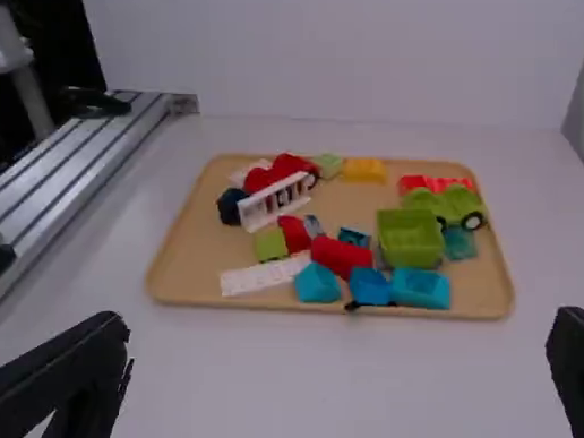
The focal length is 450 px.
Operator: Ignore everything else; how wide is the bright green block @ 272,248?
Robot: about 1.2 in
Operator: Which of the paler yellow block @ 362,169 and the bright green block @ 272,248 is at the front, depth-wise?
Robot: the bright green block
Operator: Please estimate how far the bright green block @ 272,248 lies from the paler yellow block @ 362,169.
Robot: about 7.4 in
